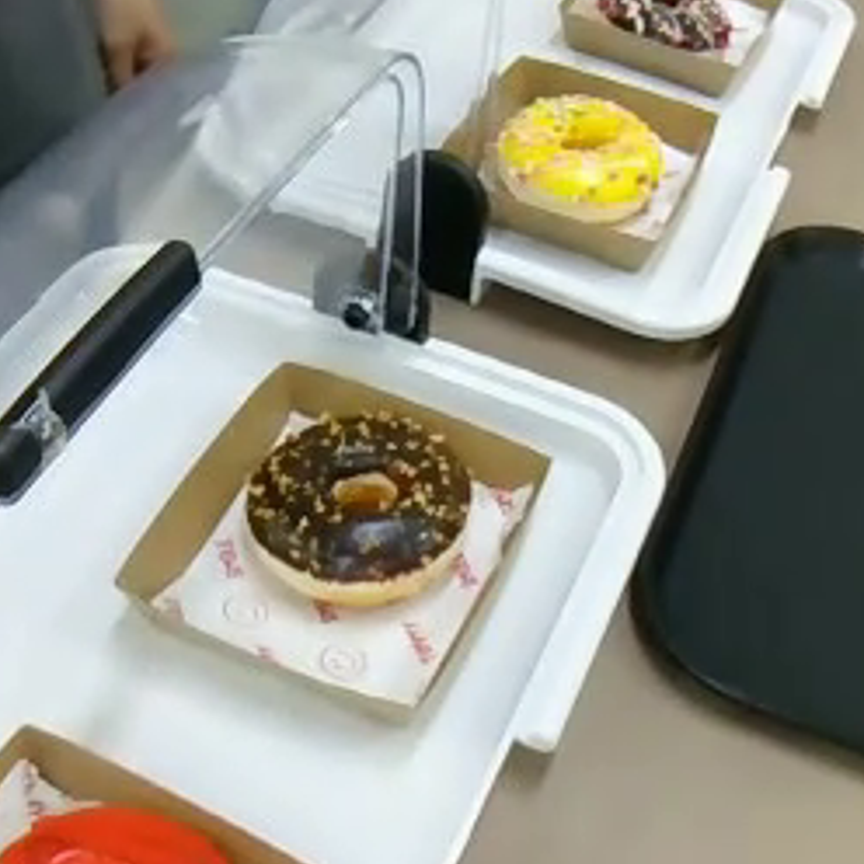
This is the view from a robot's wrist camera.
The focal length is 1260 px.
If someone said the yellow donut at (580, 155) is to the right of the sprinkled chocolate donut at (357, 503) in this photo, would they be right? Yes.
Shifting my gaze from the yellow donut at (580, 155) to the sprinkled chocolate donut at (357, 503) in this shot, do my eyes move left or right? Left.
